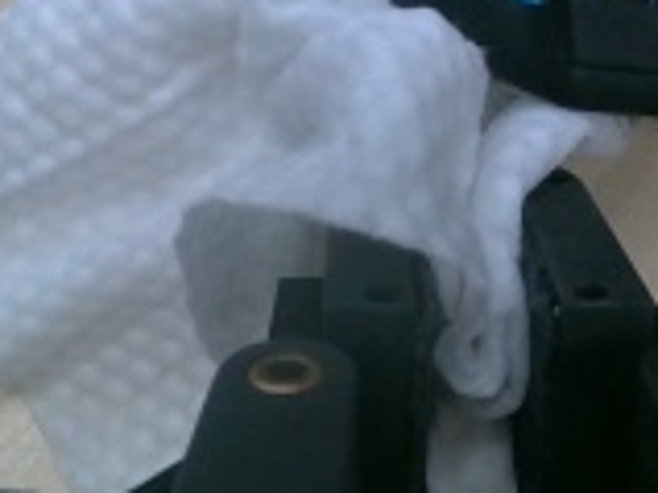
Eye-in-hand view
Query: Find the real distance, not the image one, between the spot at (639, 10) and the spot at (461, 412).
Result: Around 4.6cm.
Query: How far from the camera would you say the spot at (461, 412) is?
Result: Around 8.1cm.
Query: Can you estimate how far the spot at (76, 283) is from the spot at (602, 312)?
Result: Around 4.8cm.
